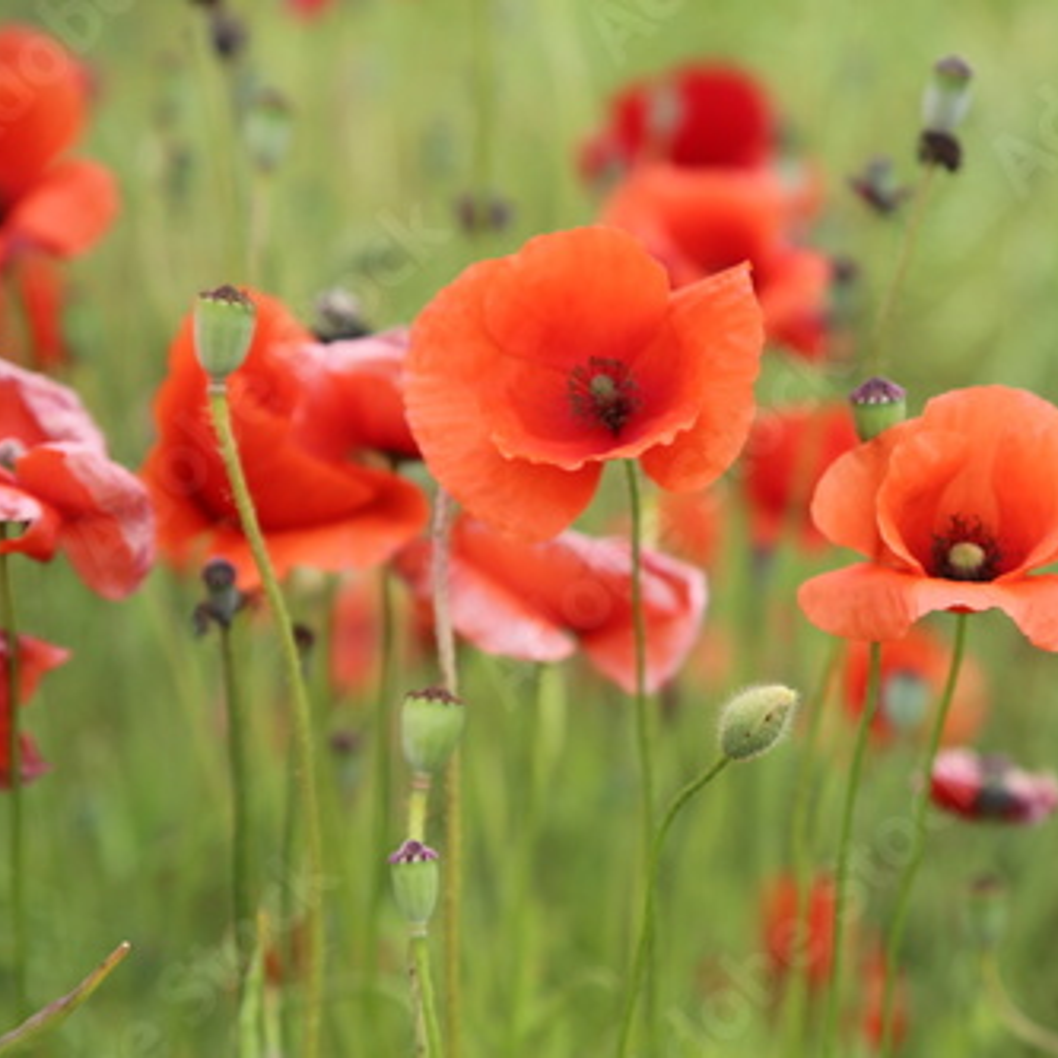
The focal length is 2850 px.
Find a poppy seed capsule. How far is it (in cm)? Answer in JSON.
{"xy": [223, 332], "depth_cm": 50.3}
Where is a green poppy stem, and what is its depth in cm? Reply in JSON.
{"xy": [919, 827], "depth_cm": 55.2}
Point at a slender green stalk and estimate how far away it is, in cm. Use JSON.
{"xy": [14, 783], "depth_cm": 56.2}
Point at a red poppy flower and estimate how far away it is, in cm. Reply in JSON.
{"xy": [579, 376], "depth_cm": 56.2}
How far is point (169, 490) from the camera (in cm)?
57.9
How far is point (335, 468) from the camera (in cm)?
56.4
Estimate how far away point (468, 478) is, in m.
0.528
